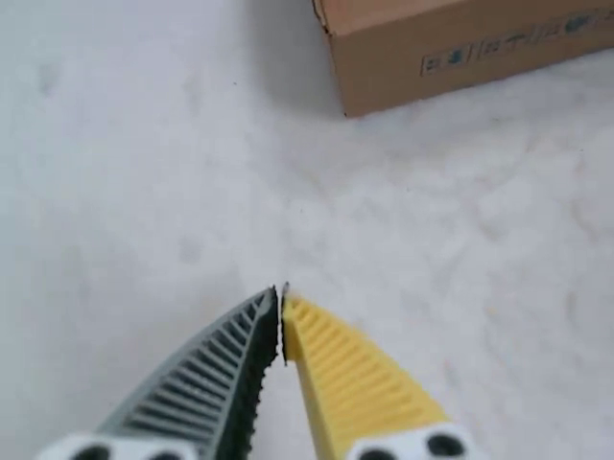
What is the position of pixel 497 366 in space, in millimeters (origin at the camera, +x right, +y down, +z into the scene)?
(64, 46, 148)

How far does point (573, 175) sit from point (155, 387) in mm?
161

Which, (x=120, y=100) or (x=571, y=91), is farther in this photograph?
(x=120, y=100)

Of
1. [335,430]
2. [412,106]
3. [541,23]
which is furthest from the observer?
[412,106]

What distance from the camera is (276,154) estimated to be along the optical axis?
19.6cm

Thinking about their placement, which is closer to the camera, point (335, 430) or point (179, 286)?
point (335, 430)

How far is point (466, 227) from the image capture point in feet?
0.546

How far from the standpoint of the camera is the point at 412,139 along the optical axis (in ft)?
0.604

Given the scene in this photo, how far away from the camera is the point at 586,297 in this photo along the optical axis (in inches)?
5.89

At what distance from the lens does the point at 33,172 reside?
22.3cm

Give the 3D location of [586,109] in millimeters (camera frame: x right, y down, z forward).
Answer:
(111, -48, 173)

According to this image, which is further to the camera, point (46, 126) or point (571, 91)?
point (46, 126)

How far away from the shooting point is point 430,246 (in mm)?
167

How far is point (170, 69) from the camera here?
22.7 cm

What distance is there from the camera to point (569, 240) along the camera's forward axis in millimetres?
157

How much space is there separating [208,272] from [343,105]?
0.089m

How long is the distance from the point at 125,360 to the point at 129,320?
0.016 m

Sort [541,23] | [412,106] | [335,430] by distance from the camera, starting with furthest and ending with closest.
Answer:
[412,106] > [541,23] > [335,430]

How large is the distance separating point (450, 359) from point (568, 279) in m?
0.050

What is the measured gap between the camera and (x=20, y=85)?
248 mm

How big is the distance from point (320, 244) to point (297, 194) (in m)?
0.026

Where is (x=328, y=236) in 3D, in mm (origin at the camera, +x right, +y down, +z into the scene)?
(9, 3, 177)

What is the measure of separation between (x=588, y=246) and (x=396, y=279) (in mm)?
68
